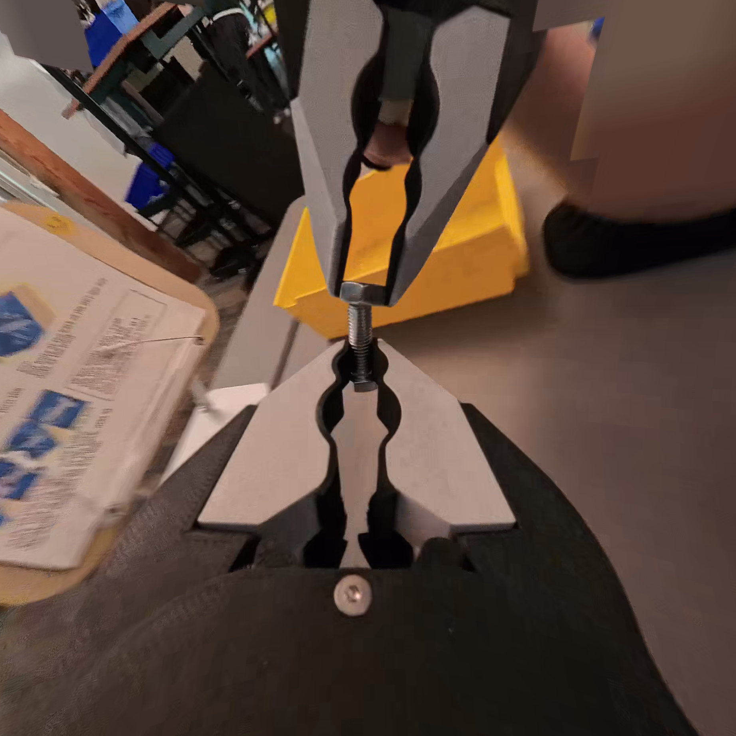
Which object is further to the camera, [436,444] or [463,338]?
[463,338]

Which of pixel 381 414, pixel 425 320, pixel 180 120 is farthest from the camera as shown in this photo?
pixel 180 120

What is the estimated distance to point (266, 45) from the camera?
3252 mm

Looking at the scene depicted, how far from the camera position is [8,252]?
0.991 feet

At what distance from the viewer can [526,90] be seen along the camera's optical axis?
23.4 cm

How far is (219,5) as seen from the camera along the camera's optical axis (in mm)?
2927

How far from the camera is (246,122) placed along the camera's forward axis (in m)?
1.01

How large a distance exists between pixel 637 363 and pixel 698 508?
11.5cm

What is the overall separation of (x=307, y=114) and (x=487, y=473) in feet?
0.40

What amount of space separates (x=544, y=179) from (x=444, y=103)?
42.5 cm

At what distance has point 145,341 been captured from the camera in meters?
0.35

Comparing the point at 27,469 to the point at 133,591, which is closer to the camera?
the point at 133,591

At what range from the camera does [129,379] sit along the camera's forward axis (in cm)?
33.6

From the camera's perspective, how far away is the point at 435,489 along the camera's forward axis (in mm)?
71

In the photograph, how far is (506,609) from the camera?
0.158 ft

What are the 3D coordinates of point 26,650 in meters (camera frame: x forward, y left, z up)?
(1.514, 1.664, -1.383)

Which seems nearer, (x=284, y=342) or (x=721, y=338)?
(x=721, y=338)

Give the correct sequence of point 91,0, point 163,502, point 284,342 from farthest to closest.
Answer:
1. point 91,0
2. point 284,342
3. point 163,502

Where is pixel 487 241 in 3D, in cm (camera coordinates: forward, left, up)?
(30.6, -11.2, 11.8)

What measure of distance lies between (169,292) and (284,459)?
40.0 centimetres

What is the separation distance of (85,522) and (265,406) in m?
0.32

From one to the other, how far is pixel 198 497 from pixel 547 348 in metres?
0.34

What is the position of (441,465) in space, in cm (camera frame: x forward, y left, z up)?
(7.6, -1.7, -2.4)
